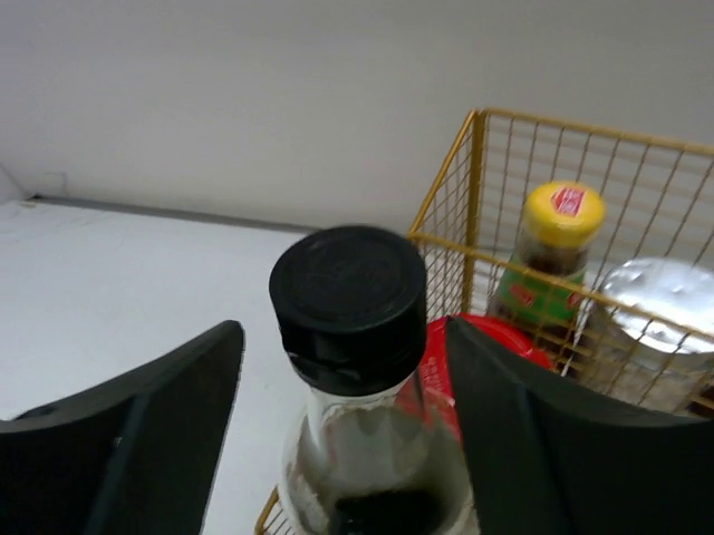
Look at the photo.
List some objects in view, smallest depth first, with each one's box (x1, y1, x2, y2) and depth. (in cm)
1. jar with yellow lid: [489, 182, 606, 361], 18.1 cm
2. jar with silver lid: [580, 257, 714, 412], 19.1 cm
3. red plastic lid: [419, 314, 552, 436], 19.5 cm
4. gold wire basket: [408, 108, 714, 372], 42.2 cm

